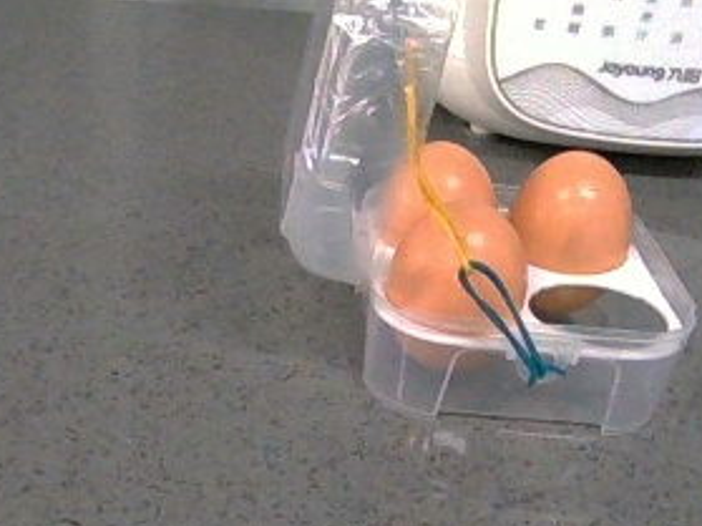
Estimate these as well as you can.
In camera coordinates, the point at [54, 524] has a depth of 262 mm.
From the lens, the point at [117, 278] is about 386 mm away.
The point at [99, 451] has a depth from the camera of 292 mm.
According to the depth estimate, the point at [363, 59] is 295 mm from the camera.
